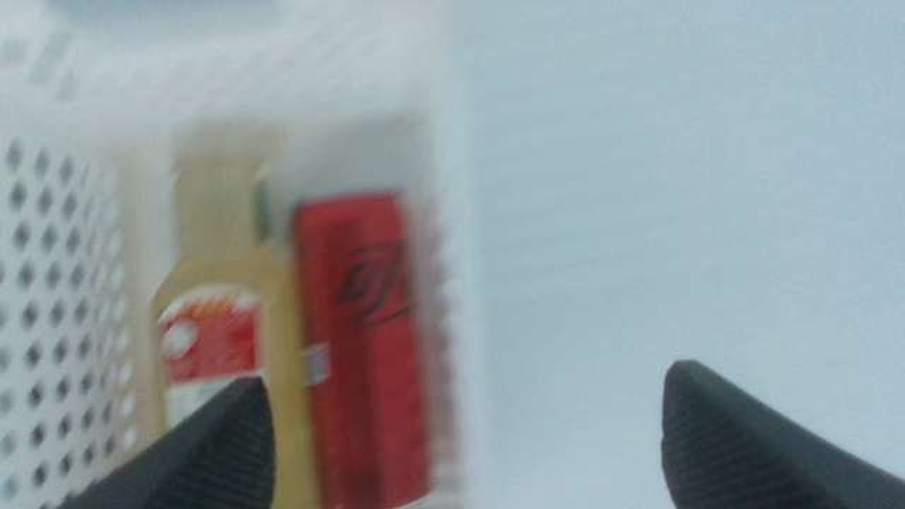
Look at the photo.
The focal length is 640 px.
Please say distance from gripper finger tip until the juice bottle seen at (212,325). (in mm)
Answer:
167
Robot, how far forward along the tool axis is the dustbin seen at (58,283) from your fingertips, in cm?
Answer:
14.6
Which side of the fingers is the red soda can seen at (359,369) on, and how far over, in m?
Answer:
0.042 to the left
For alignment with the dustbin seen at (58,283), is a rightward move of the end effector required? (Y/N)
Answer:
N
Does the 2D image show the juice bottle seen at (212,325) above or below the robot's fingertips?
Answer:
above
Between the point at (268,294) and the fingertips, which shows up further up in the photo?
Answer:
the point at (268,294)
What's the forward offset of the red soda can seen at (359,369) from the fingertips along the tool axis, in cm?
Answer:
13.1
